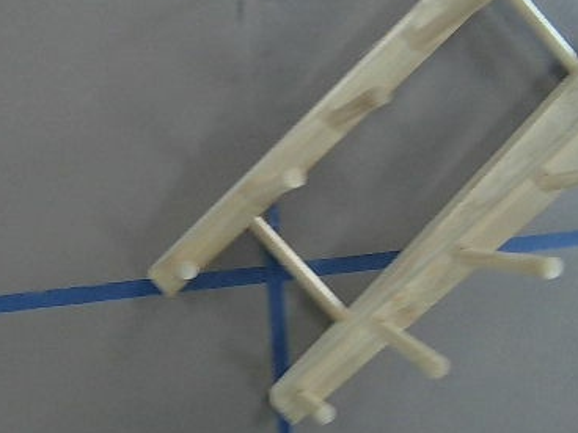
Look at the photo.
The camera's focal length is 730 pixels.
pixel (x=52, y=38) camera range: 0.399 m
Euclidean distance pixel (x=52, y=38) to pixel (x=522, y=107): 0.291 m
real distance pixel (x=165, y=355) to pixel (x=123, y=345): 0.025 m
